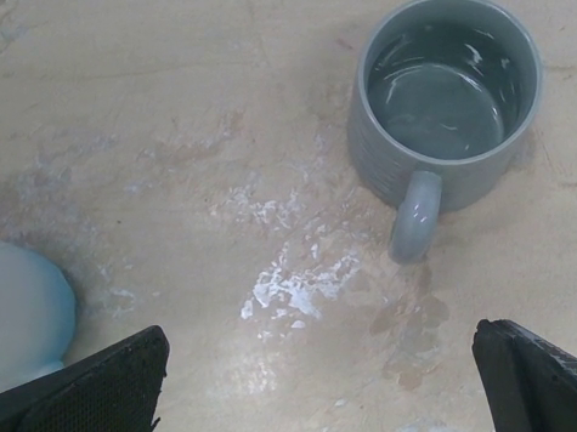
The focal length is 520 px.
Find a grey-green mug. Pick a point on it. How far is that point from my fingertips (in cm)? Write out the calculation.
Where the fingertips would meet: at (330, 333), depth: about 14.8 cm
Grey-green mug: at (447, 85), depth: about 32.8 cm
Forward = object depth - fingertip depth = 32.8 - 14.8 = 18.0 cm
Right of the fingertips: about 6.4 cm
Down from the fingertips: about -12.6 cm
Straight-line distance = sqrt(forward^2 + right^2 + down^2) = sqrt(18.0^2 + 6.4^2 + (-12.6)^2) = 22.9 cm
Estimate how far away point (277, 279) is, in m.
0.32
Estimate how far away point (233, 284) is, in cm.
32.2
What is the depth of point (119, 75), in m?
0.34
